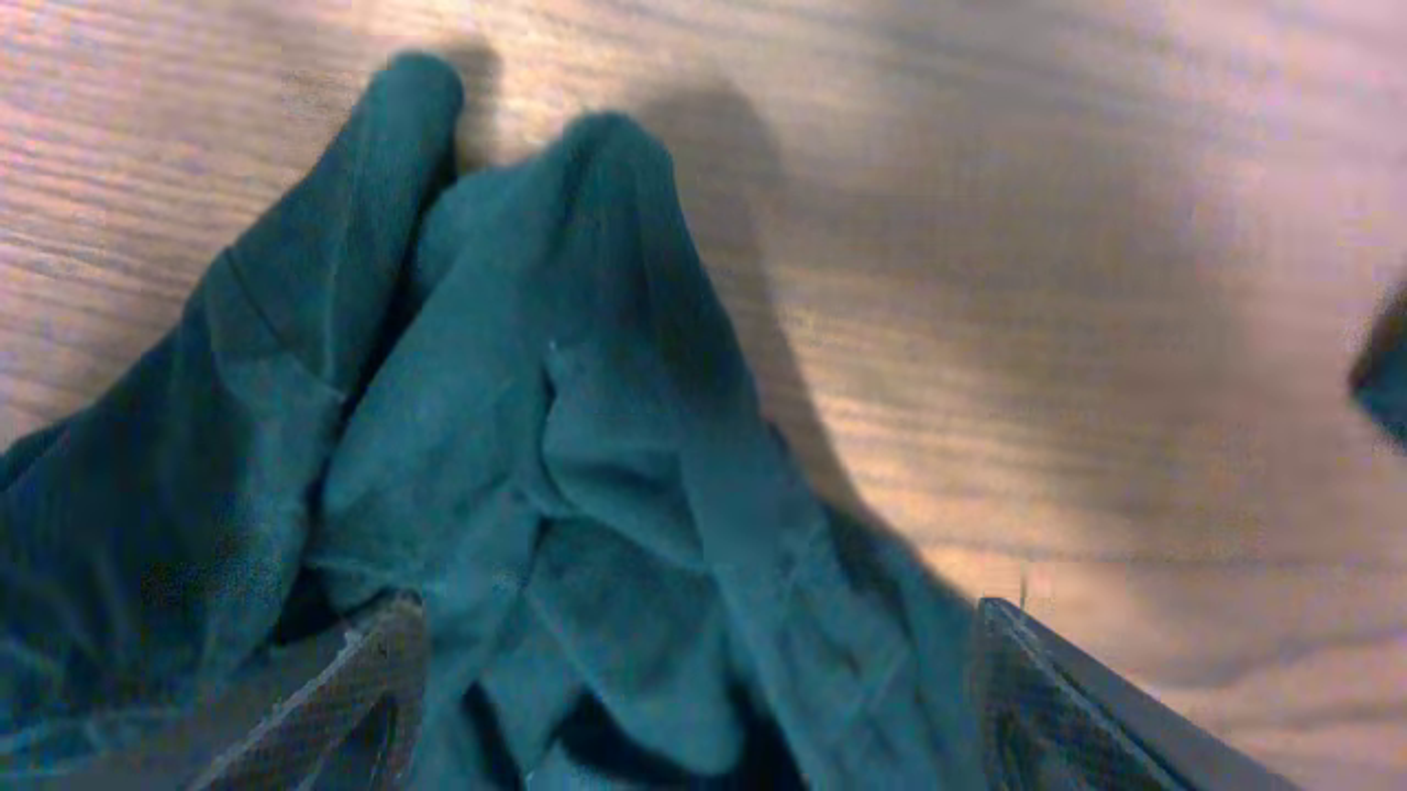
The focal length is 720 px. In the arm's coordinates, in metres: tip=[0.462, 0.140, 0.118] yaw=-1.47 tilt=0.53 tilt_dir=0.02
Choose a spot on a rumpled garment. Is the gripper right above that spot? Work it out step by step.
Rumpled garment: at (574, 484)
Spot straight below the gripper: (680, 558)
Gap right in the picture ≈ -0.028 m
Gap up in the picture ≈ 0.019 m
Picture right, in the arm's axes = (cos(yaw), sin(yaw)) = (cos(-1.47), sin(-1.47)) = (0.101, -0.995)
Picture up, in the arm's axes = (-sin(yaw), cos(yaw)) = (0.995, 0.101)
Move = gap right × picture right + gap up × picture up = -0.028 × (0.101, -0.995) + 0.019 × (0.995, 0.101) = (0.016, 0.030) m
New position = tip + move = (0.462, 0.140) + (0.016, 0.030) = (0.478, 0.170) m
Distance to move = √(0.016² + 0.030²) = 0.034 m
Lined up (within 0.02 m)? 0.034 ≥ 0.02, so no
